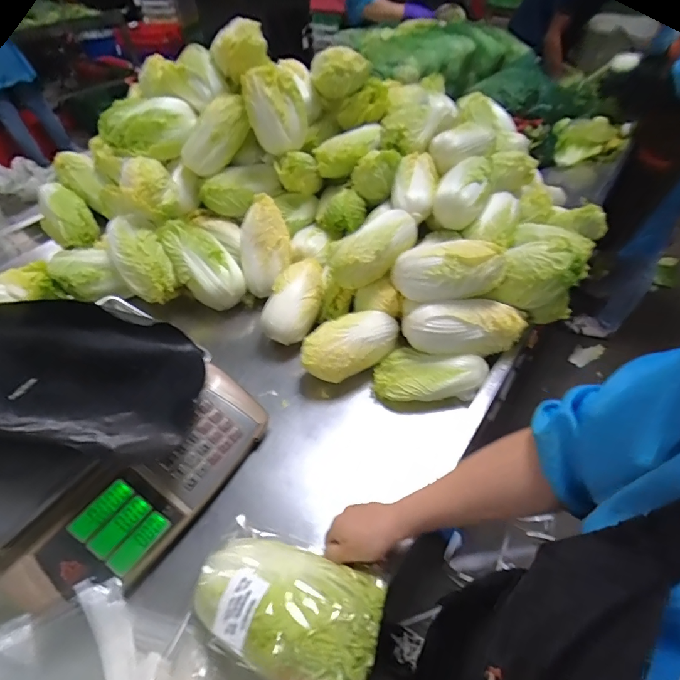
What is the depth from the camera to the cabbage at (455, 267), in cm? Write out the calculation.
Edge pixels: (390, 275), (506, 265)
Real span across the view ≈ 18.6 cm
Span in the image = √((506 - 390)² + (275 - 265)²) = 116 px
Focal length ≈ 400 px
Depth = focal length · real span / span in the image = 400 · 18.6 / 116 = 64.1 cm
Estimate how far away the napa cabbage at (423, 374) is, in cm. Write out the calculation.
Edge pixels: (373, 371), (485, 380)
Real span across the view ≈ 18.4 cm
Span in the image = √((485 - 373)² + (380 - 371)²) = 112 px
Depth = focal length · real span / span in the image = 400 · 18.4 / 112 = 65.7 cm
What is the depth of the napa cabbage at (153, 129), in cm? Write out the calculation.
Edge pixels: (98, 124), (195, 124)
Real span across the view ≈ 20.3 cm
Span in the image = 195 - 98 = 97 px
Depth = focal length · real span / span in the image = 400 · 20.3 / 97 = 83.7 cm
